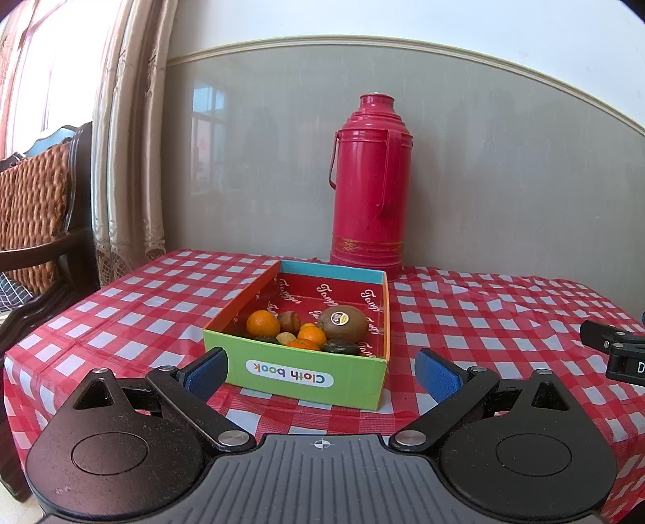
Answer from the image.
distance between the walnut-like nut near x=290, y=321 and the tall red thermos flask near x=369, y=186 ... 11 inches
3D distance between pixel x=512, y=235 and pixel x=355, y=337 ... 22 inches
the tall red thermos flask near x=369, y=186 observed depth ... 20 inches
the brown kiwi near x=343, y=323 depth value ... 13 inches
